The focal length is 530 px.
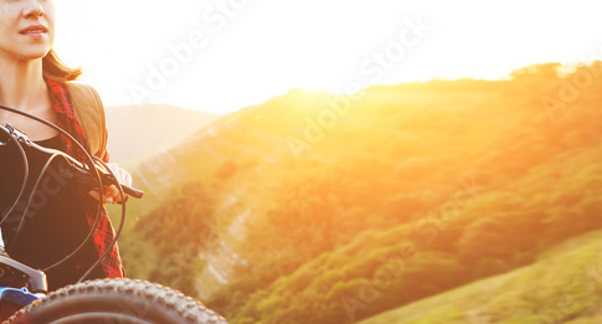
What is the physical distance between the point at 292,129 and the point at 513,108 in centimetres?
1958

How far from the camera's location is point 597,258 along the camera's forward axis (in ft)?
68.2

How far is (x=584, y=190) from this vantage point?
98.9ft

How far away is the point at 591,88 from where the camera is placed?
4369cm

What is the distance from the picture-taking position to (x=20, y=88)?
221 centimetres

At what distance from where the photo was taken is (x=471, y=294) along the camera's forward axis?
70.7 feet

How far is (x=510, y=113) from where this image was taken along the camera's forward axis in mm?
46502

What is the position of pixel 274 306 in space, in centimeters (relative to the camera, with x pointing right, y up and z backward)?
(-158, -853, -3045)

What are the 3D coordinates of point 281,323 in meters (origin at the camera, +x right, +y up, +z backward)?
(-1.11, -8.71, -27.69)

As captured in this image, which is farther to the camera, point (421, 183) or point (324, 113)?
point (324, 113)

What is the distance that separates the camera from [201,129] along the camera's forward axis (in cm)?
5494

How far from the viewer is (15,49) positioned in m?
2.08

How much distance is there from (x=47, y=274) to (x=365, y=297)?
2523 cm

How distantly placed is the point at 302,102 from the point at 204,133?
403 inches

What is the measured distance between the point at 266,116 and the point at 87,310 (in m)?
52.4

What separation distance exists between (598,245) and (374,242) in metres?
12.6

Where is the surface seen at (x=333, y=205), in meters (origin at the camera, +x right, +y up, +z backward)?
(2.27, -3.27, -38.54)

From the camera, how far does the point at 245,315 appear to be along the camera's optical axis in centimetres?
3189

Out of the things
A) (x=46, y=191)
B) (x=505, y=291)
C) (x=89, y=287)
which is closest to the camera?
(x=89, y=287)

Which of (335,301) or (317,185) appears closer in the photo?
(335,301)

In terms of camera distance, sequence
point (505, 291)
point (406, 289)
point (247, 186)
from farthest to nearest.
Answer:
point (247, 186) > point (406, 289) > point (505, 291)

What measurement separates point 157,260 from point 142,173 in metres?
11.4

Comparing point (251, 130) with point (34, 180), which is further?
point (251, 130)
